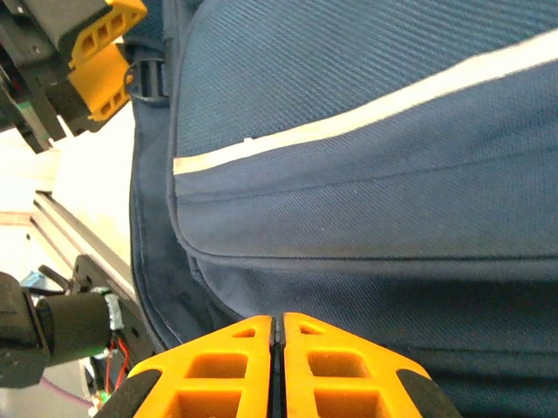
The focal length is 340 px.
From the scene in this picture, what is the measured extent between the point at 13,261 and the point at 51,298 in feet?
1.12

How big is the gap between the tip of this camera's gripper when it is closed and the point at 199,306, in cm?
12.2

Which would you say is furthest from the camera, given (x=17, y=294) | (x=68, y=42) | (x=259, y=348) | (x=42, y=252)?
(x=42, y=252)

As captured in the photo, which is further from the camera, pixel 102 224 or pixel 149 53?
pixel 102 224

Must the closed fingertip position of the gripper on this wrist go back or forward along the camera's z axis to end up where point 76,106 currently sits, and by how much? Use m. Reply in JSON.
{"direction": "forward", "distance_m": 0.126}

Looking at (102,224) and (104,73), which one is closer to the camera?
(104,73)

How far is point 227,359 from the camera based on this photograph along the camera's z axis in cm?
7.2

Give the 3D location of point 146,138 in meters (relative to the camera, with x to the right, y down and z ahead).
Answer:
(-0.086, -0.046, 0.226)

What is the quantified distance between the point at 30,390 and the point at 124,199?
1.207ft

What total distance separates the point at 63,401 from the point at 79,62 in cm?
44.1

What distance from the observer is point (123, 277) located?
0.36m

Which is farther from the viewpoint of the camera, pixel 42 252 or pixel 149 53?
pixel 42 252

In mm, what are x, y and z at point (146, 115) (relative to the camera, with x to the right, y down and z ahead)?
(-88, -62, 230)

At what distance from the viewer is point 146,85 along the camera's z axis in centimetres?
22.9

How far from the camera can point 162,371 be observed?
0.06 m

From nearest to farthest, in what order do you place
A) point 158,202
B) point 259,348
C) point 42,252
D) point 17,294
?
point 259,348 < point 158,202 < point 17,294 < point 42,252

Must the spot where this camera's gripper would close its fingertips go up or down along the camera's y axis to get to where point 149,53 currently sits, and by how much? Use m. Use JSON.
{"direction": "up", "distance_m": 0.137}

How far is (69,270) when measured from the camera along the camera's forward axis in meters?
0.45

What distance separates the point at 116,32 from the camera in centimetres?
19.2

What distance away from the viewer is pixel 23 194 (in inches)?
21.38

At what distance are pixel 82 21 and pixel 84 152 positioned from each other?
0.32 m

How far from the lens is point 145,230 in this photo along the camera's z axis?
0.676 ft

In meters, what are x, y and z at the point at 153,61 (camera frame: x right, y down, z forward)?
(-0.082, -0.097, 0.228)

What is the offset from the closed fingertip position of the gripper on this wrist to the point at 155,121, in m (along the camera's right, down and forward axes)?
(-0.082, -0.091, 0.135)

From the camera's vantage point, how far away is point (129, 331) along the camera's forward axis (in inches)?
12.94

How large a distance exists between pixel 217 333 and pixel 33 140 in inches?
7.93

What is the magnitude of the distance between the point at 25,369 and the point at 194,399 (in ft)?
0.96
